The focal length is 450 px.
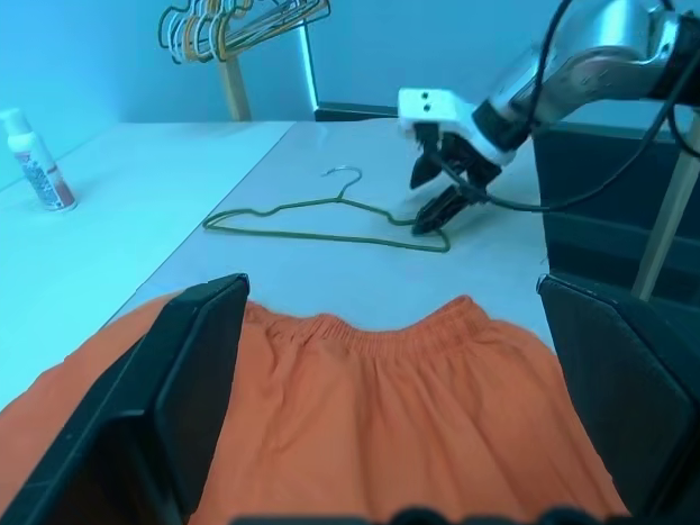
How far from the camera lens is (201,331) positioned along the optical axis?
76mm

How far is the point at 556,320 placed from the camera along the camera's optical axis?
0.327 feet

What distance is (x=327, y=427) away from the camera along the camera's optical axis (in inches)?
10.37

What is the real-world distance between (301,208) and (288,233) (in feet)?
0.197

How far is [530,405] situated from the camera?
264 millimetres

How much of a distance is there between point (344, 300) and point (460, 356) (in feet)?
0.437

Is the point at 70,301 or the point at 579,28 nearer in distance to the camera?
the point at 579,28

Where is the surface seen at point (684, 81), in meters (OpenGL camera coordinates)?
(0.244, 0.132, -0.321)

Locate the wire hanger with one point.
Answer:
[329, 225]

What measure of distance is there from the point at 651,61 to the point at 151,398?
398 millimetres

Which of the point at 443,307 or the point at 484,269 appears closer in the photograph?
the point at 443,307

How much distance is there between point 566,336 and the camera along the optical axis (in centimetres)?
9.5

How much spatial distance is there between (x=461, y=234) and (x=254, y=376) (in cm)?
26.2

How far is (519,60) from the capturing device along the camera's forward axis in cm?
39.1

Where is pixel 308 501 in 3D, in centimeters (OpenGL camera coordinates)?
(-2.2, -12.9, -23.7)

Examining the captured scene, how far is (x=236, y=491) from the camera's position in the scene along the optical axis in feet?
0.822

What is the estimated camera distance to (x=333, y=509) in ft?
0.755

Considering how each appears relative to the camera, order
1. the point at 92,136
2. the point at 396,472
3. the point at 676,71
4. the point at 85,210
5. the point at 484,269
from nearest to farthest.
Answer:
1. the point at 396,472
2. the point at 676,71
3. the point at 484,269
4. the point at 85,210
5. the point at 92,136
